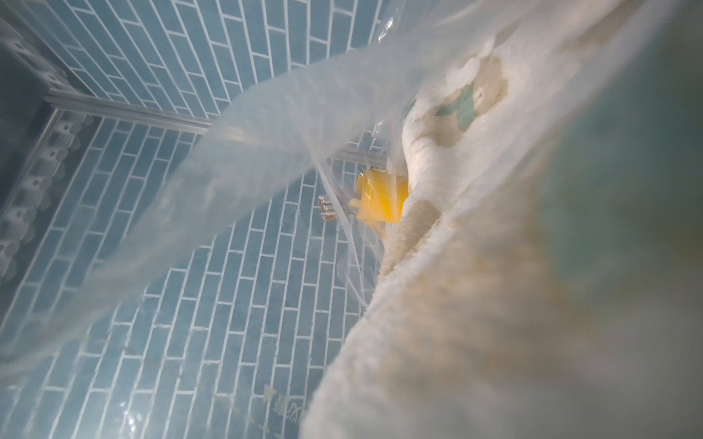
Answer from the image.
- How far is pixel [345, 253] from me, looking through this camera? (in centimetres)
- 70.7cm or so.
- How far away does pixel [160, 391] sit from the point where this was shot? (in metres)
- 0.537m, roughly.
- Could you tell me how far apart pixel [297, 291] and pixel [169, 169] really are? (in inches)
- Around 18.3in, point to point.
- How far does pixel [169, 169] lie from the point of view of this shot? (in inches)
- Somewhere near 26.3in.
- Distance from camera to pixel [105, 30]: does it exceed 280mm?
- Yes
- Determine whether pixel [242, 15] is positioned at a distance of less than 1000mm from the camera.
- Yes
